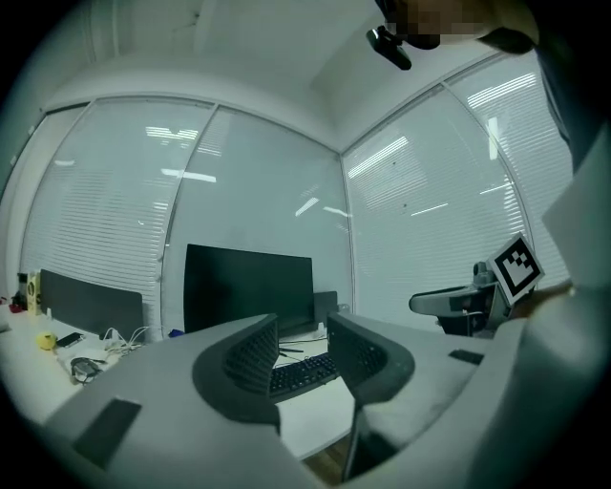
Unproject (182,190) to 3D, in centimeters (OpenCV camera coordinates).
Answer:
(-63.4, -27.7, 58.7)

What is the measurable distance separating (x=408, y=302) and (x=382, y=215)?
60.6 cm

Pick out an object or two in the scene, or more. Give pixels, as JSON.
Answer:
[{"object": "keyboard", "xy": [303, 372]}]

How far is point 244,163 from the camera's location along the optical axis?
0.792 metres

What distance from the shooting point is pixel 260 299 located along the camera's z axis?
0.551 meters

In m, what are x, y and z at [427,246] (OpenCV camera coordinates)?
(0.699, 0.016, 0.685)

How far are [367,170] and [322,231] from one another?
0.666 metres

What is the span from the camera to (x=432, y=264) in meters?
0.648

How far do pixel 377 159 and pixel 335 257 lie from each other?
0.869 metres

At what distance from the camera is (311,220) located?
0.987 m

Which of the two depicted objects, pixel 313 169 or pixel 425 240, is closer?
pixel 425 240

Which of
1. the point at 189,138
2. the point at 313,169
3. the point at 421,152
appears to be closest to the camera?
the point at 189,138

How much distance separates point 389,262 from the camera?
87.9cm

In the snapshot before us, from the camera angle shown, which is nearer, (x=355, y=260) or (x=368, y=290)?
(x=368, y=290)

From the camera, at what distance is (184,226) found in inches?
22.72

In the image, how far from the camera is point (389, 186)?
0.910 m

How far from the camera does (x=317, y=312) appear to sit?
82.8cm

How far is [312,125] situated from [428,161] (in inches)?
43.73
